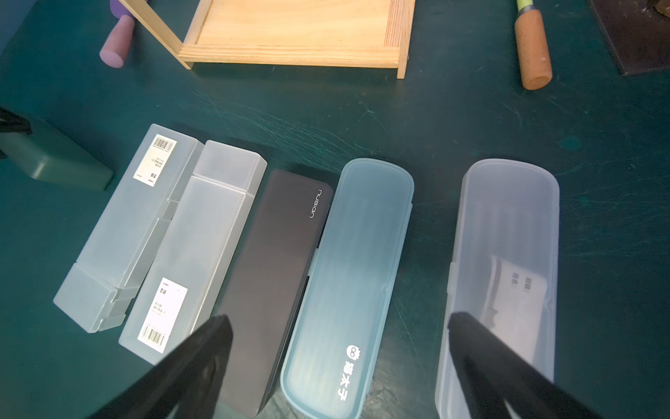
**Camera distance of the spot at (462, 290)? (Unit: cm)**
Its depth is about 20.3 cm.

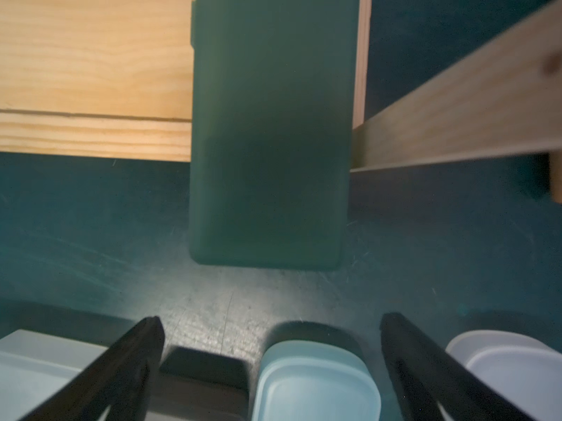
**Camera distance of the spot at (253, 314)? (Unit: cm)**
Its depth is about 15.4 cm.

